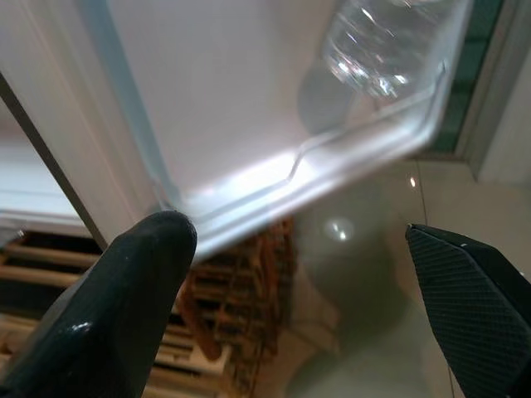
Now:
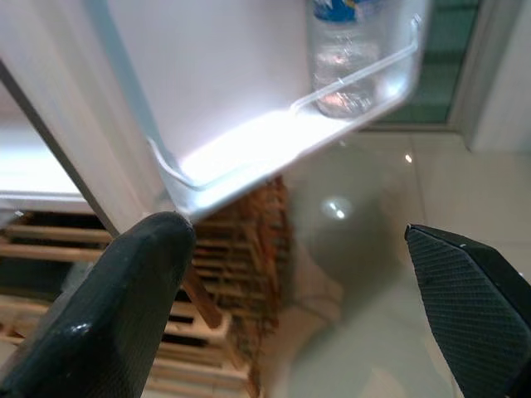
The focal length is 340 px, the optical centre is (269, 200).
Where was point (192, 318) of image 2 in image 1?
[190, 347]
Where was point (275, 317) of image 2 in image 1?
[274, 345]
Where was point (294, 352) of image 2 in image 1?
[292, 383]
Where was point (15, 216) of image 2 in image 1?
[16, 236]
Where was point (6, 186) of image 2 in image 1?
[8, 204]
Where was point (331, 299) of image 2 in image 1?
[332, 328]
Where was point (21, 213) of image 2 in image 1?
[22, 233]
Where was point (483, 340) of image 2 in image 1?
on the gripper
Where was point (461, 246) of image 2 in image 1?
on the gripper
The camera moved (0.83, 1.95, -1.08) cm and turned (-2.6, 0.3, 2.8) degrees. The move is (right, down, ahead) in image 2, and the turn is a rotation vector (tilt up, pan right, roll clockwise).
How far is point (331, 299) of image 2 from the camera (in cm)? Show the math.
Same point in image 1: (332, 328)
Lens distortion: small
Corrected for the turn = (332, 328) rotated by (2.6, -0.3, -2.8) degrees = (335, 307)
Parallax in y = 307 − 299 = 8 px, too small to triangulate
Depth ≈ 94.8 cm
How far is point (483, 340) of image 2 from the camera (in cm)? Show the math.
Same point in image 1: it moves with the camera, so can't triangulate
Depth ≈ 6.9 cm
